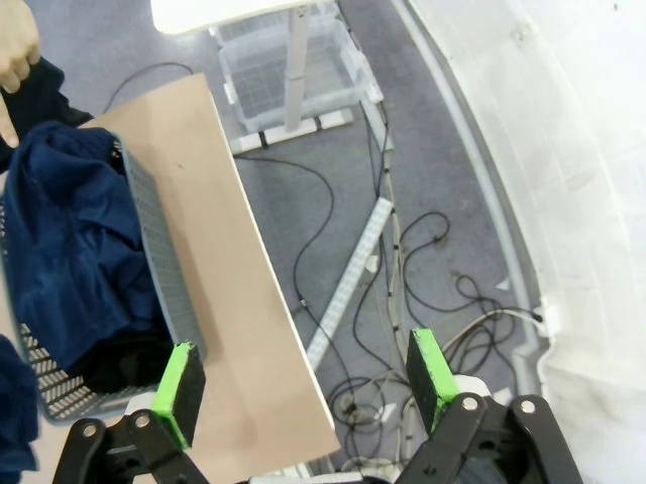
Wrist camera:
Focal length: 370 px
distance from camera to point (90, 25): 135.2 cm
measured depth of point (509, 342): 139.1 cm
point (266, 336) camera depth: 46.8 cm
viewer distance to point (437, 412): 9.8 cm
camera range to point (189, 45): 138.8 cm
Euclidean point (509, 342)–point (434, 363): 152.7 cm
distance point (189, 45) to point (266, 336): 148.0 cm
